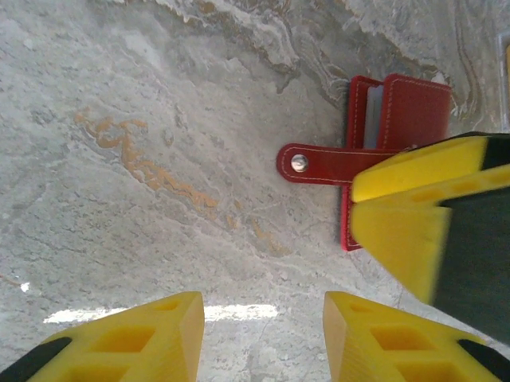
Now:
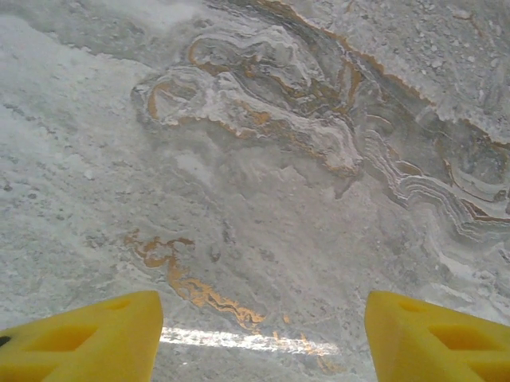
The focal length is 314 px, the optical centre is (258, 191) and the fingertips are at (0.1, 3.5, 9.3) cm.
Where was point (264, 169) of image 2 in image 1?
[212, 59]
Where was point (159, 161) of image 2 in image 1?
[107, 38]
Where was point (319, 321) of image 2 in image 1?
[267, 207]
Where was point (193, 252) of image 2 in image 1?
[146, 135]
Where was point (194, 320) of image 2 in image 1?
[150, 203]
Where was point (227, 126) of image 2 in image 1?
[174, 11]
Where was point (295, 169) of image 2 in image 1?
[240, 61]
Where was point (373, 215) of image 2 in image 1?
[310, 111]
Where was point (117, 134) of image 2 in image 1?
[58, 4]
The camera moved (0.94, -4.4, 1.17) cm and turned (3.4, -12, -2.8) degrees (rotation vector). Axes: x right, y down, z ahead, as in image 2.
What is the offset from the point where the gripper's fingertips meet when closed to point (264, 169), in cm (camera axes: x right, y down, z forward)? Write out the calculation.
Same point in image 1: (212, 59)
Lens distortion: small
With the camera's turn undone = (212, 59) rotated by (-3.4, 12, 2.8) degrees = (284, 81)
Parallax in y = 81 - 169 = -88 px
Pixels from centre = 81 - 191 = -110 px
Depth = (focal length * move down - pixels from centre * move ahead) / parallax = (314 * (-4.4) - (-110) * 1.17) / (-88) = (-1381.6 - (-128.7)) / (-88) = -1252.9 / (-88) = 14.2 cm
Right of the camera = (x - centre x) * depth / focal length = (264 - 258) * 14.2 / 314 = 0.3 cm
Down from the camera = (y - centre y) * depth / focal length = (169 - 191) * 14.2 / 314 = -1.0 cm
From the fingertips = (right, down, depth) - fingertips = (0.3, -1.0, 14.2) - (0.1, 3.5, 9.3) = (0.2, -4.5, 4.9) cm
Between the fingers? no
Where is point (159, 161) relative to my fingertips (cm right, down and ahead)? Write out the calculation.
Same point in image 1: (107, 38)
Lens distortion: small
With the camera's turn undone = (107, 38) rotated by (-3.4, 12, 2.8) degrees = (191, 65)
Parallax in y = 65 - 161 = -96 px
Pixels from centre = 65 - 191 = -126 px
Depth = (focal length * move down - pixels from centre * move ahead) / parallax = (314 * (-4.4) - (-126) * 1.17) / (-96) = (-1381.6 - (-147.42)) / (-96) = -1234.18 / (-96) = 12.9 cm
Right of the camera = (x - centre x) * depth / focal length = (159 - 258) * 12.9 / 314 = -4.1 cm
Down from the camera = (y - centre y) * depth / focal length = (161 - 191) * 12.9 / 314 = -1.2 cm
From the fingertips = (right, down, depth) - fingertips = (-4.1, -1.2, 12.9) - (0.1, 3.5, 9.3) = (-4.2, -4.7, 3.6) cm
Between the fingers? no
